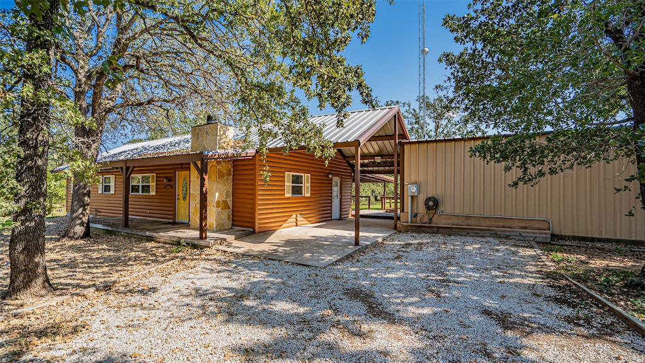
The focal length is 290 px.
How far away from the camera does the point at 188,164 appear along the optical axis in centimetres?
898

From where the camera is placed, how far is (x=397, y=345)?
2.56 meters

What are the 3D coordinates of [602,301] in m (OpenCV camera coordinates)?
(3.38, 1.45, 3.45)

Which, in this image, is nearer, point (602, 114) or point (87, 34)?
point (602, 114)

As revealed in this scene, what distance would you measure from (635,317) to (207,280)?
520cm

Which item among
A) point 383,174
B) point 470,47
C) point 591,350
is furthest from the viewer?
point 383,174

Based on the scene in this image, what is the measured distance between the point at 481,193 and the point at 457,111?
94.8 inches

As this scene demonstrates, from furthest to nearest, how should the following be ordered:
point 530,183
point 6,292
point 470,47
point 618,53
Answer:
point 530,183 > point 470,47 > point 6,292 > point 618,53

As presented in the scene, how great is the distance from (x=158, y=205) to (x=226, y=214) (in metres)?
3.47

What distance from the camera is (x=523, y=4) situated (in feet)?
17.8

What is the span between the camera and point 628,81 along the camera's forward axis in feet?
13.7

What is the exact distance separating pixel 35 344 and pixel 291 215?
23.0ft

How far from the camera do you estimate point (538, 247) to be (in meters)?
6.55

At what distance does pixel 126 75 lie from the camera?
7.83 meters

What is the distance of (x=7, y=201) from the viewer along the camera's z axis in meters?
3.29

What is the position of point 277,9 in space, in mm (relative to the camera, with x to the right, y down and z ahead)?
(-790, -3022, 5004)

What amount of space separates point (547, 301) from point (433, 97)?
23.1 metres

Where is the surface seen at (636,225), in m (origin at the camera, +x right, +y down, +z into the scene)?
(7.40, 1.05, 6.72)

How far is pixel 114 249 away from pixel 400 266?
6.31 meters

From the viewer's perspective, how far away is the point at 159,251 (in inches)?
249

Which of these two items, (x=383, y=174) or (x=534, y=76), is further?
(x=383, y=174)

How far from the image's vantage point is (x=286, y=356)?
239 cm
